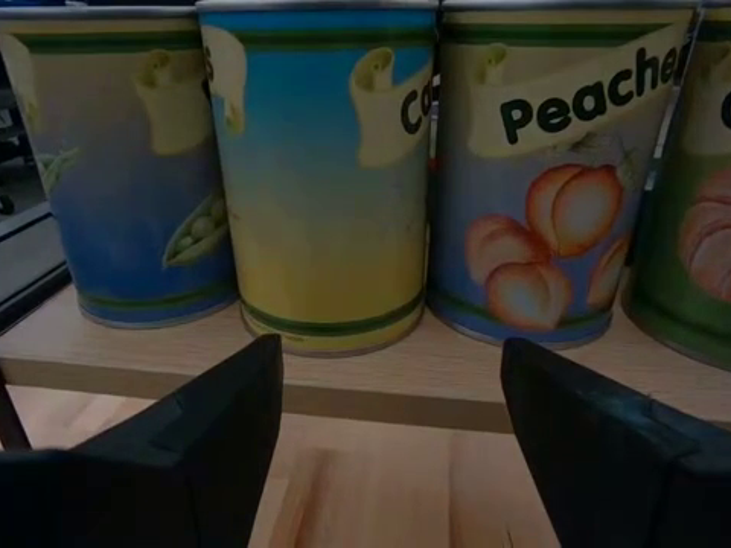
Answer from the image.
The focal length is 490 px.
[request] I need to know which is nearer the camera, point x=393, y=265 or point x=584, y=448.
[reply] Point x=584, y=448.
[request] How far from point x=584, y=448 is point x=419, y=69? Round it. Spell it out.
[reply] Ten centimetres.
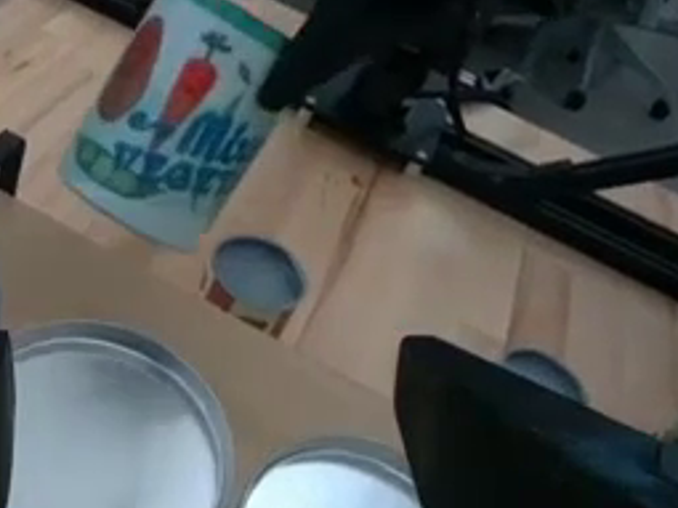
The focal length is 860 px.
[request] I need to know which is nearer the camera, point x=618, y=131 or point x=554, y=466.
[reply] Point x=554, y=466.
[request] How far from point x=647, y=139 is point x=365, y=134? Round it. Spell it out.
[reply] Two hundred thirty-nine centimetres.
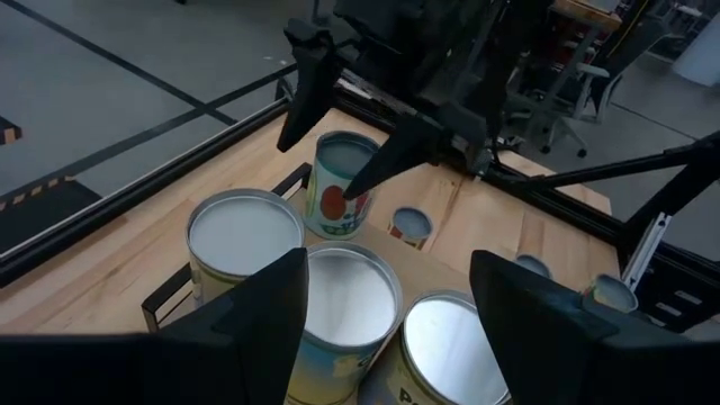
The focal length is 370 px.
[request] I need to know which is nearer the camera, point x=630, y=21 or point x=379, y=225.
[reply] Point x=379, y=225.
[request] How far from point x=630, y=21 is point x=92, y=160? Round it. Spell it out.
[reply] Three hundred thirty-three centimetres.
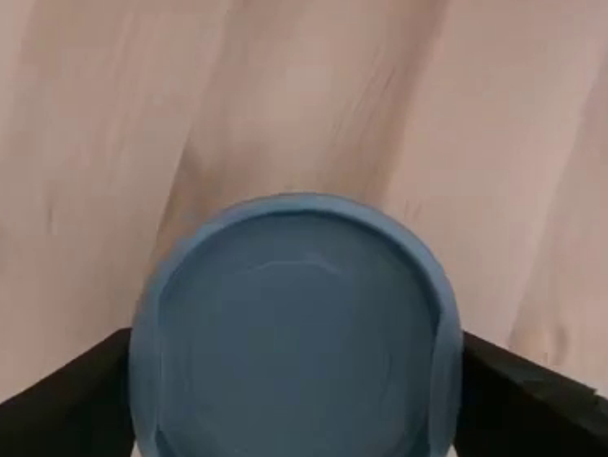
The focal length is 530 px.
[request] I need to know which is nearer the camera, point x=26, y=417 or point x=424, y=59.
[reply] Point x=26, y=417.
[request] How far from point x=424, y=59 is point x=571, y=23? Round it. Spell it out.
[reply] Four centimetres.
